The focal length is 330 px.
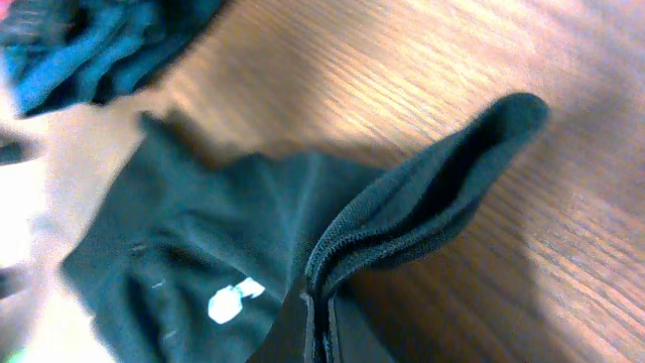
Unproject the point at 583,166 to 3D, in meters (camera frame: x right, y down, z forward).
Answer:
(0.155, -0.008, 0.190)

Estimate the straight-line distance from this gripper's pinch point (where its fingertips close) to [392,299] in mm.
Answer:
143

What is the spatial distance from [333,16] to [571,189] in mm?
209

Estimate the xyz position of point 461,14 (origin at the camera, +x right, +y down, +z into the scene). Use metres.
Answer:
(0.099, -0.116, 0.227)

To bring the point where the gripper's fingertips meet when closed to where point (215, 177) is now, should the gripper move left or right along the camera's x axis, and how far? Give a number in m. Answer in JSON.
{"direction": "left", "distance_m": 0.088}

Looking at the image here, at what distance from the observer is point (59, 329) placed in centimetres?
34.2

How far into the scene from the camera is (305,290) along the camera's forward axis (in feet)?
0.265

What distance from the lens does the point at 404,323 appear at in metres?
0.216

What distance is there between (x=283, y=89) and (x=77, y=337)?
0.327 m

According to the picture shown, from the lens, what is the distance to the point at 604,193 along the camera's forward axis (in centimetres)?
18.5

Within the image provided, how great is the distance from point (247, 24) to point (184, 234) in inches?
7.68

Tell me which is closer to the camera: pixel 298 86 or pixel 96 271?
pixel 298 86

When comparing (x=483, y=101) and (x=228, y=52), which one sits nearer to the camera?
(x=483, y=101)

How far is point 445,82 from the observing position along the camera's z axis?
22.6cm

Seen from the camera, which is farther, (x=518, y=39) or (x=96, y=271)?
(x=96, y=271)

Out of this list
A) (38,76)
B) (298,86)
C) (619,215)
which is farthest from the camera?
(38,76)

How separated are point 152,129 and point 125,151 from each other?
53 mm

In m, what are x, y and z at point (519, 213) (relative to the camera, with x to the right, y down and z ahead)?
(0.123, 0.020, 0.199)

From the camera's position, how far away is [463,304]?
0.672ft

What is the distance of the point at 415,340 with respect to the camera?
0.697 ft

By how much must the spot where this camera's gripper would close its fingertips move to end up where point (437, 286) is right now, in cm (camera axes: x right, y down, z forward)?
(7.7, 3.4, 11.7)

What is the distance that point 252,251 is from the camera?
248mm

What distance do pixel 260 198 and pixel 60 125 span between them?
302 millimetres

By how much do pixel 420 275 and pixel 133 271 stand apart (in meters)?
0.234

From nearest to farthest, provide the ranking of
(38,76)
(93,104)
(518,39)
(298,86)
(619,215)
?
(619,215), (518,39), (298,86), (38,76), (93,104)

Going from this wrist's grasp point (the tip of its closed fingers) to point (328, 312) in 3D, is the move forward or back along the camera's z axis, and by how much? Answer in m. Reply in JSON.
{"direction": "back", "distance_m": 0.026}

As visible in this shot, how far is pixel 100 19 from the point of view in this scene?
0.277 m
